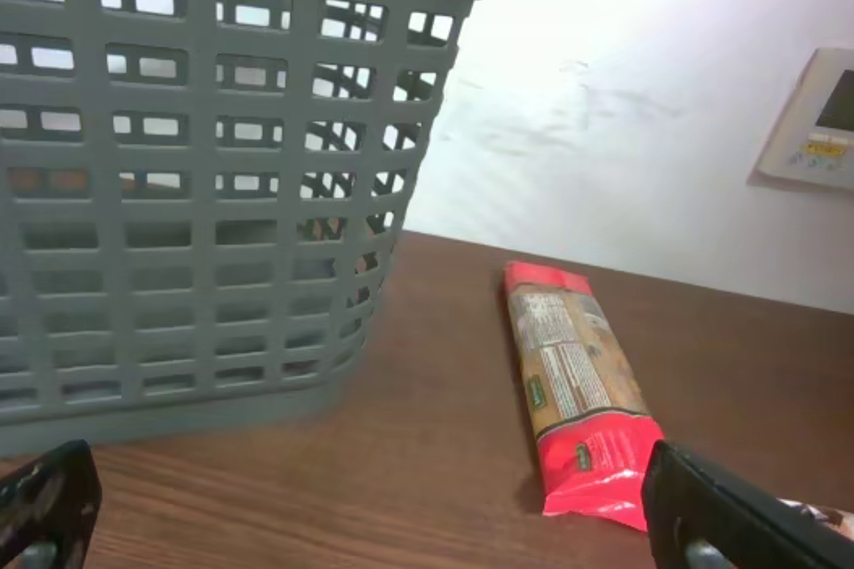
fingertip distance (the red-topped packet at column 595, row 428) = 10.4 inches
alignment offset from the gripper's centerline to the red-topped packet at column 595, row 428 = right: 5.2 inches / down: 5.7 inches
